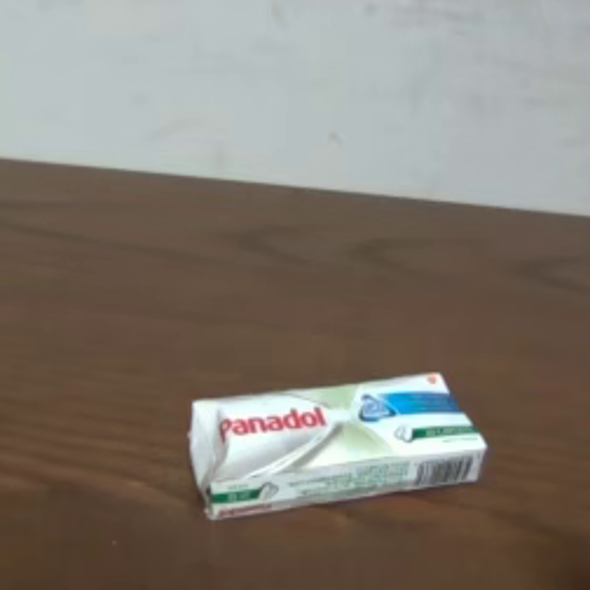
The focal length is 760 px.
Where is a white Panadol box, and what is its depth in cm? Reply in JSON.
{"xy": [310, 446], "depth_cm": 31.7}
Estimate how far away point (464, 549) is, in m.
0.313
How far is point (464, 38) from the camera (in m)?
0.537
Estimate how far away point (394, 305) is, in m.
0.472
